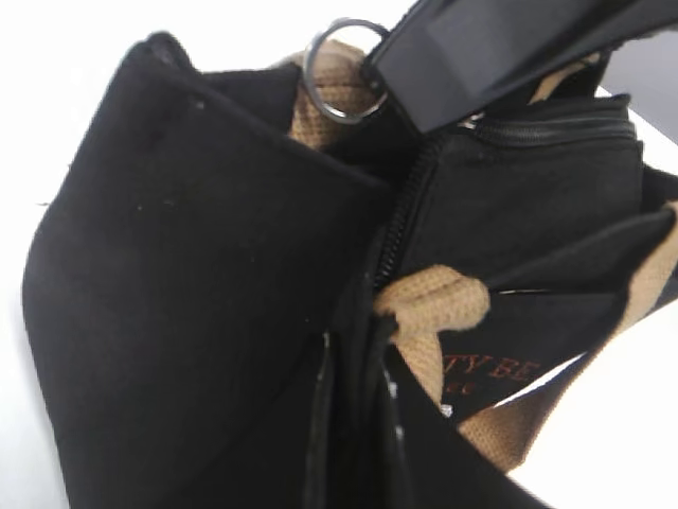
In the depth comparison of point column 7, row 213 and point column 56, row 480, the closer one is point column 56, row 480.
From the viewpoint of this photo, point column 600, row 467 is 296 mm away.
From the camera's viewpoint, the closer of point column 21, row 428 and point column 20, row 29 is point column 21, row 428.
